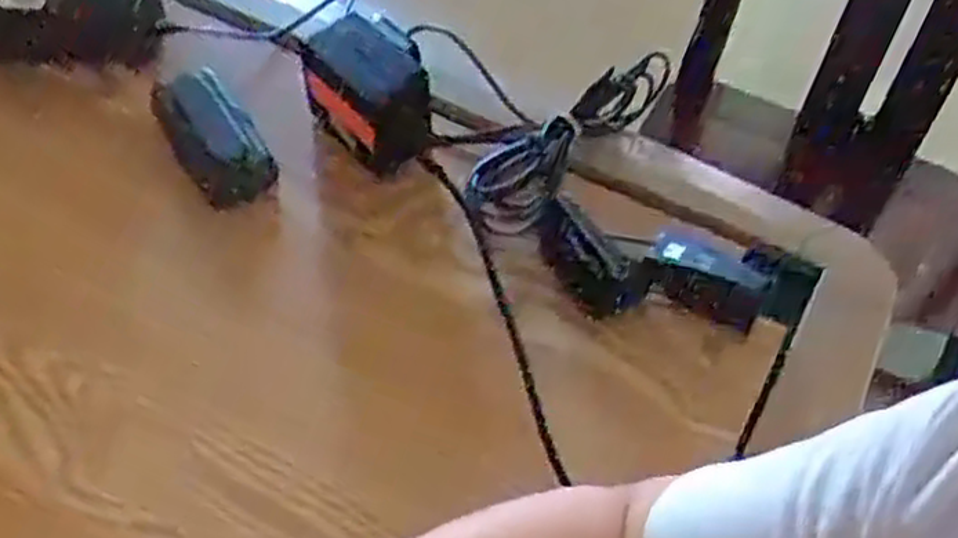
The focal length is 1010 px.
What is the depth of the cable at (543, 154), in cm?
64.9
